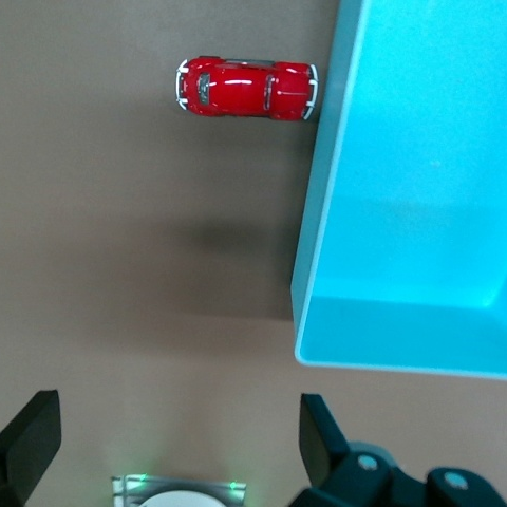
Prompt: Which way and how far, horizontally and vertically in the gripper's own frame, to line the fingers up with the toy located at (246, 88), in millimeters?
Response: 41 mm to the right; 172 mm up.

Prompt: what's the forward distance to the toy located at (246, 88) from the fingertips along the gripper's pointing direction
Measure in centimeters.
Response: ~18.0 cm.

